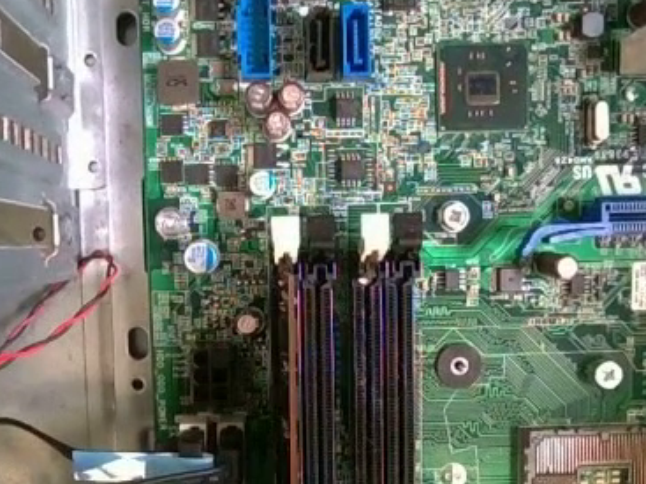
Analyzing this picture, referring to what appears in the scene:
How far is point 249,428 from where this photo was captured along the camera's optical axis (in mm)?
176

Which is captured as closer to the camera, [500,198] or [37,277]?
[37,277]

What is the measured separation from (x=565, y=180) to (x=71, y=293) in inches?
5.32

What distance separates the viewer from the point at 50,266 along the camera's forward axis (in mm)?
159

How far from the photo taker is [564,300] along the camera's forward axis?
0.621ft

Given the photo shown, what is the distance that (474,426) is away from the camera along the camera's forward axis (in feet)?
0.611

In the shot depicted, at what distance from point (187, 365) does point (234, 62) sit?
78 millimetres

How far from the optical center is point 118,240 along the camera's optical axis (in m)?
0.185

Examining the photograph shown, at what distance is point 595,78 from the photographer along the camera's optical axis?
19.0 centimetres

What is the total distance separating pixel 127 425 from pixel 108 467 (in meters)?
0.025

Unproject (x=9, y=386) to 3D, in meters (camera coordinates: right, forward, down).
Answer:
(-0.088, 0.184, 0.040)

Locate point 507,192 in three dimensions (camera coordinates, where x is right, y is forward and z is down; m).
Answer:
(0.047, 0.188, -0.012)

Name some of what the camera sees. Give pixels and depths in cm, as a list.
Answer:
- motherboard (525, 344): 18.8 cm

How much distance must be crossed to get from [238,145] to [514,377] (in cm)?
9.5

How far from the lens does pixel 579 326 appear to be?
7.48 inches

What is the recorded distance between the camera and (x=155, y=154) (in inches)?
6.99

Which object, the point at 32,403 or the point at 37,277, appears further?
the point at 32,403
